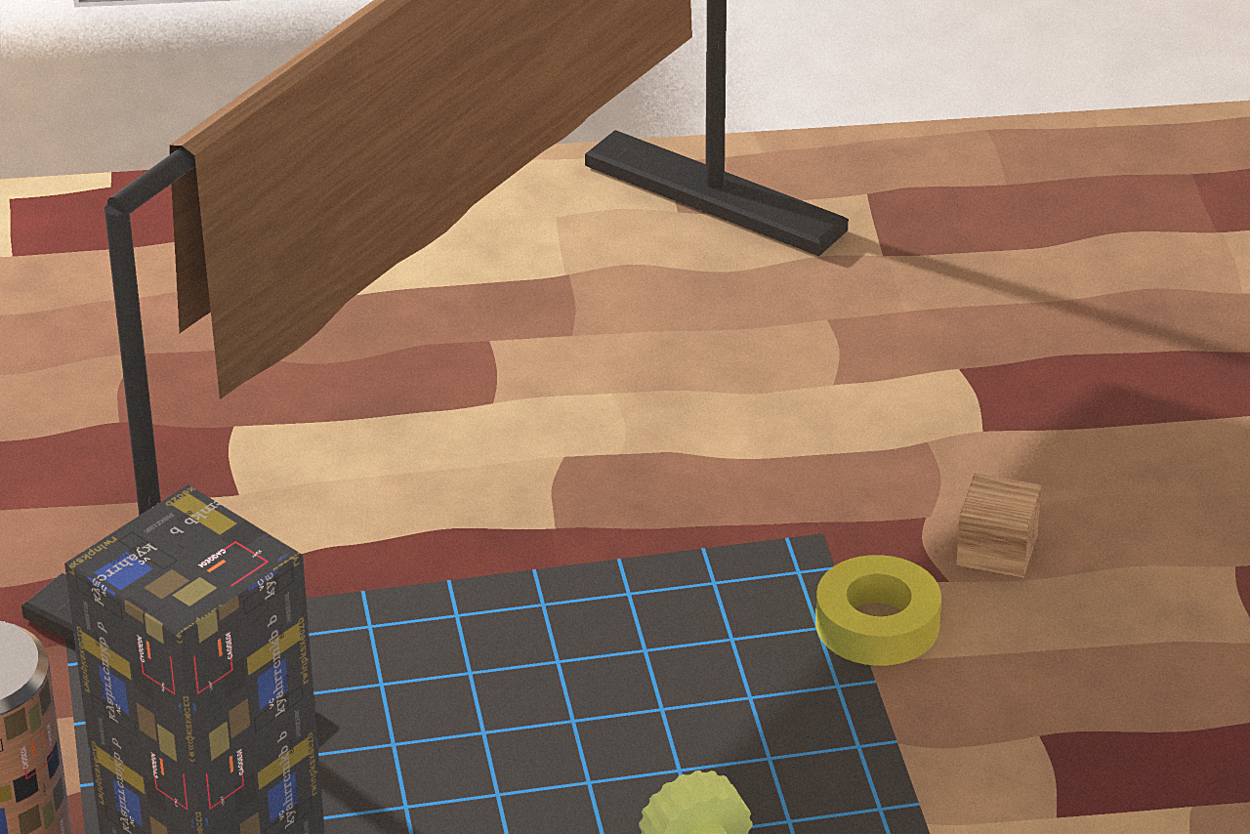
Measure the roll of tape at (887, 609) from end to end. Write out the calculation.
Physical size ≈ 6.0 cm
Edge pixels: (817, 607), (940, 612)
Apparent size = √((940 - 817)² + (612 - 607)²) = 123 px
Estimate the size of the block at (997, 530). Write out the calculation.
Physical size ≈ 4.7 cm
Edge pixels: (990, 571), (1007, 478)
Apparent size = √((1007 - 990)² + (571 - 478)²) = 95 px
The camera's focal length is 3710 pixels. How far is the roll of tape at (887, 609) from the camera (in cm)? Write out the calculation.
Depth = focal length · physical size / apparent size = 3710 · 6.0 / 123 = 181.0 cm
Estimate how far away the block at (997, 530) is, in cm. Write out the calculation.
Depth = focal length · physical size / apparent size = 3710 · 4.7 / 95 = 183.5 cm
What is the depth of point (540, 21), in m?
1.87
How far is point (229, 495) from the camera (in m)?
1.91
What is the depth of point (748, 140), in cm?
216.5
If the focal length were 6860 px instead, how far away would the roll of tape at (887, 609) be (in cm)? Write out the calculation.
Depth = focal length · physical size / apparent size = 6860 · 6.0 / 123 = 334.6 cm
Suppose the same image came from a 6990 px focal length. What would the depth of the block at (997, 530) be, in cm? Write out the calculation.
Depth = focal length · physical size / apparent size = 6990 · 4.7 / 95 = 345.8 cm
